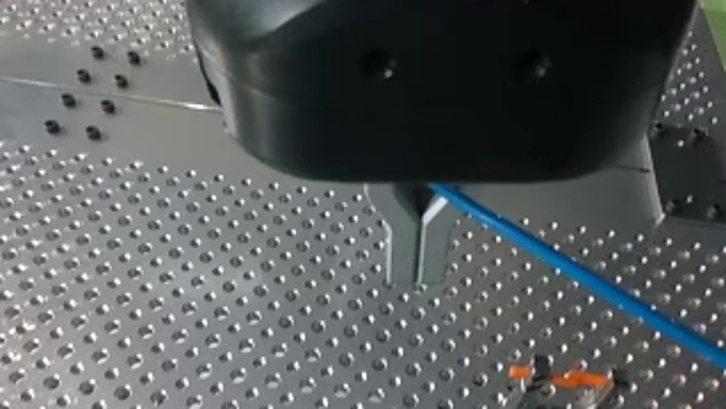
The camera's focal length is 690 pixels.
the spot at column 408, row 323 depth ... 0.43m.
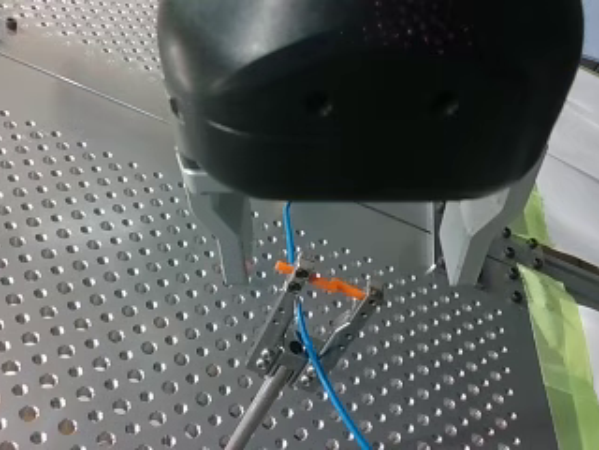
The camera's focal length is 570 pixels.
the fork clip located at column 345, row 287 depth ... 0.20m.
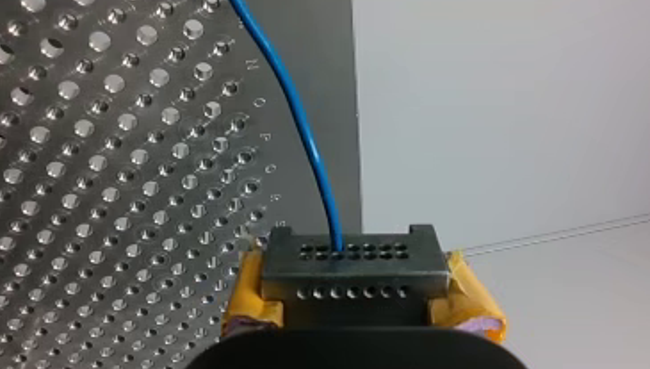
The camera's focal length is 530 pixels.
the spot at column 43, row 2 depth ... 0.23m.
